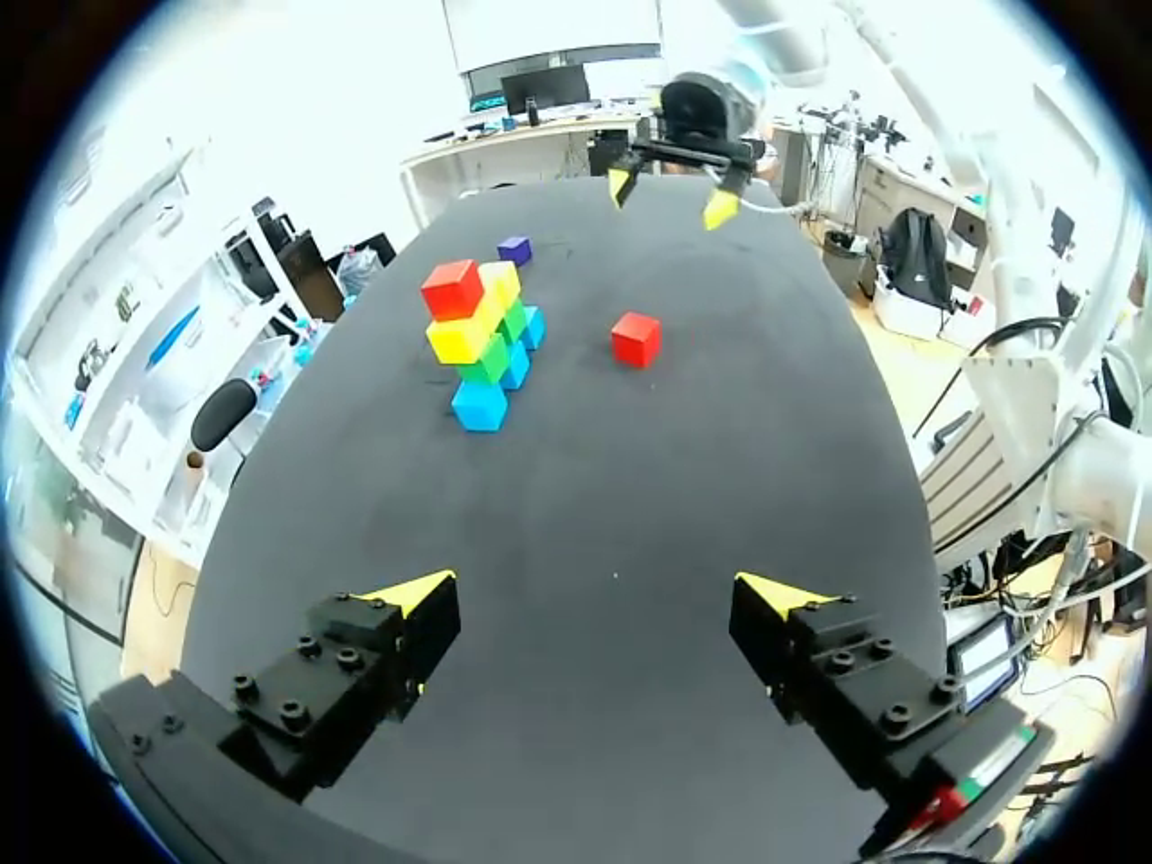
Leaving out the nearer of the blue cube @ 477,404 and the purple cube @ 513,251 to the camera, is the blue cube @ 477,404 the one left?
No.
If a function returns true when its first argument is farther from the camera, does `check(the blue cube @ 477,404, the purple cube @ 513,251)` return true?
No.
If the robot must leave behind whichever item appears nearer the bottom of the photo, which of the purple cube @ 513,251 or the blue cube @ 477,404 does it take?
The purple cube.
